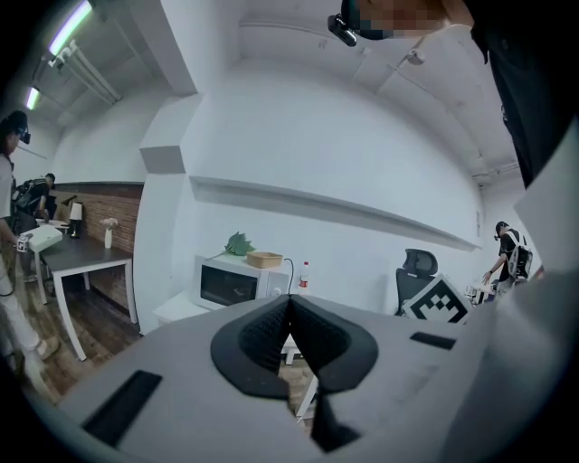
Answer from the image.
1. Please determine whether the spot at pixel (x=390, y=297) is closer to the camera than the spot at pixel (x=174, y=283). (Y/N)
N.
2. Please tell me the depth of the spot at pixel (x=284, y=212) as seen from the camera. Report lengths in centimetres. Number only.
106.1
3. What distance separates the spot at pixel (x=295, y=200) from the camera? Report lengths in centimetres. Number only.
107.7
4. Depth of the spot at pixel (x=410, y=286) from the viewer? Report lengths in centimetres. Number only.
85.0
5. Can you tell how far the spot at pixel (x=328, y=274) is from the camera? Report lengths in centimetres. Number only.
108.2
